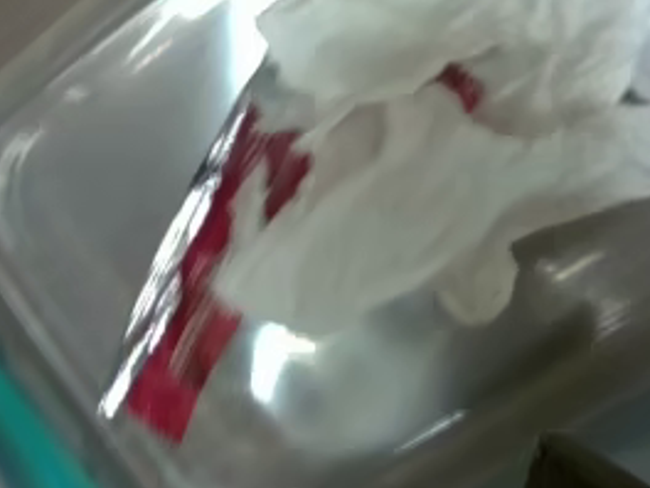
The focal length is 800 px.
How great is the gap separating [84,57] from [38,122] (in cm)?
2.6

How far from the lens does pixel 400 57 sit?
0.207 m

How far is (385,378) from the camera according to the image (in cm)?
25.6

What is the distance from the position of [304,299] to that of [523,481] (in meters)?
0.098

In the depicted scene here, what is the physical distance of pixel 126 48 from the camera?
24.1 centimetres

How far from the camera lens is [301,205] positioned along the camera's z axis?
21.2 centimetres

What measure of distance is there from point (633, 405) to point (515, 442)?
0.036 m

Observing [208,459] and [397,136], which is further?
[208,459]

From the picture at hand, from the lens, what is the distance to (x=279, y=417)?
10.29 inches

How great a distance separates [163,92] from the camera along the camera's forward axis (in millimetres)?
243

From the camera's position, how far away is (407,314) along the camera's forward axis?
0.824ft

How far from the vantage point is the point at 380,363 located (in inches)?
10.06

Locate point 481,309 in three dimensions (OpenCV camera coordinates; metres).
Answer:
(0.043, 0.018, 0.235)

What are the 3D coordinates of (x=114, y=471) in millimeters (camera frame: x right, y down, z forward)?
(-70, 75, 265)

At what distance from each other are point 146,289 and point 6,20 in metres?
0.096

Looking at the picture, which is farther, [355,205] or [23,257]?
[23,257]

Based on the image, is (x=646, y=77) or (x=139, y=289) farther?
(x=139, y=289)

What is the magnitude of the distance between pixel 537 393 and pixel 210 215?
0.114 m

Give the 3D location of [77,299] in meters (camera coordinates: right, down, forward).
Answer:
(-0.081, 0.018, 0.257)

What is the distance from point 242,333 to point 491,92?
0.108m

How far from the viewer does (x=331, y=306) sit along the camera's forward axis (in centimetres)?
21.7
